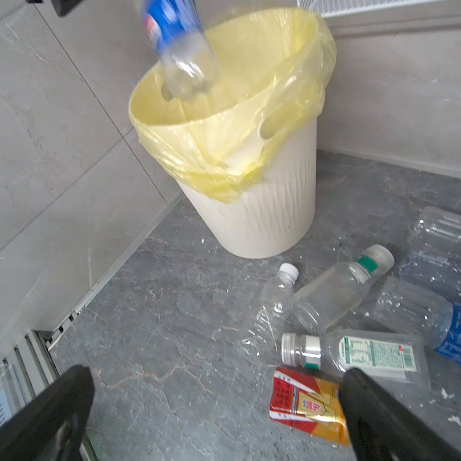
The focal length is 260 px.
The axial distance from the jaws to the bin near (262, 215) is 300 mm.
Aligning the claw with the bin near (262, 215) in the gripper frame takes 75 mm to the right and 71 mm down.
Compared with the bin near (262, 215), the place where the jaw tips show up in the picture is lower.
